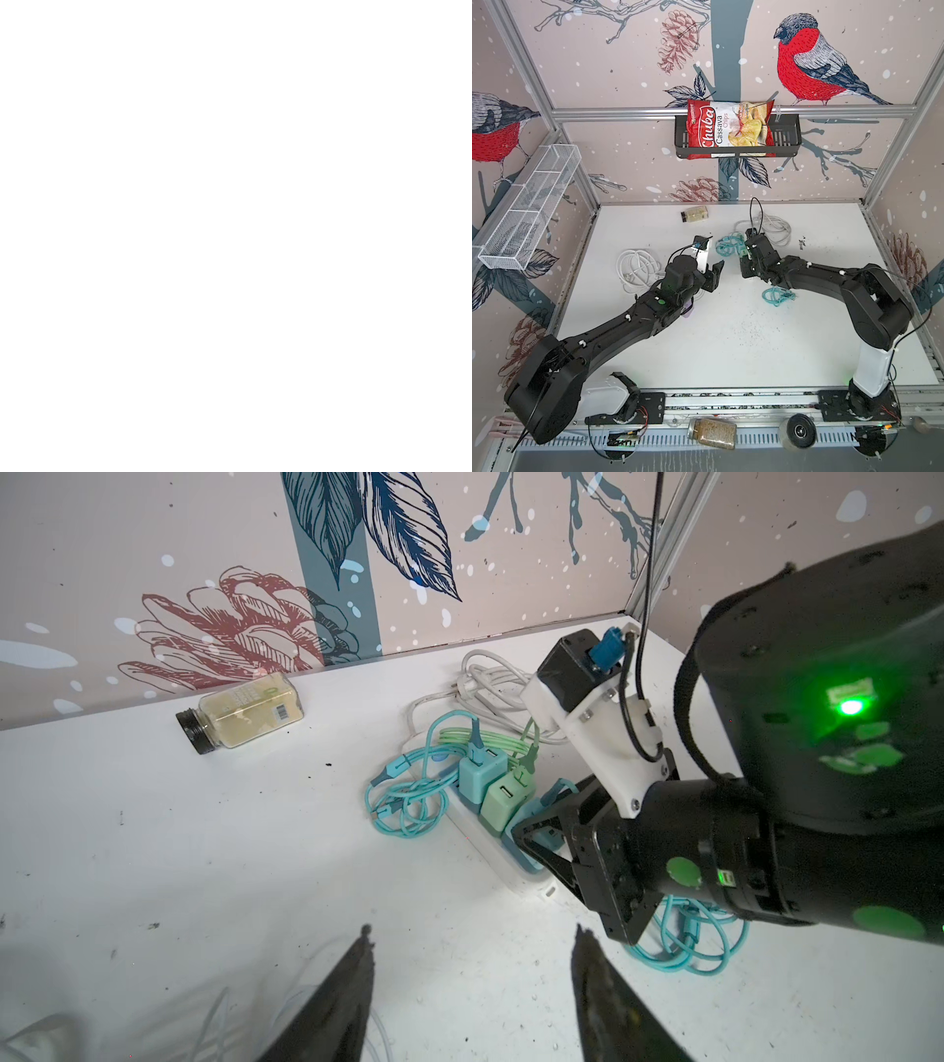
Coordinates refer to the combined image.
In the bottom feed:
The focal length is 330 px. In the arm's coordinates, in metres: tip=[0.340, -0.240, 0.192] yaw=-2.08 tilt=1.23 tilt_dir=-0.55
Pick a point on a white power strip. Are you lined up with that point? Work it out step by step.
White power strip: pixel (490, 851)
Going straight down, the gripper lands at: (435, 1037)
Error right in the picture ≈ 0.039 m
Error up in the picture ≈ 0.120 m
Picture right, in the arm's axes = (cos(yaw), sin(yaw)) = (cos(-2.08), sin(-2.08)) = (-0.487, -0.873)
Picture up, in the arm's axes = (-sin(yaw), cos(yaw)) = (0.873, -0.487)
Move = error right * picture right + error up * picture up = 0.039 * (-0.487, -0.873) + 0.120 * (0.873, -0.487) = (0.086, -0.092) m
Target = tip + move = (0.340, -0.240) + (0.086, -0.092) = (0.426, -0.332) m
Length of the move = sqrt(0.086^2 + (-0.092)^2) = 0.126 m
Lined up (within 0.02 m)? 0.126 >= 0.02, so no
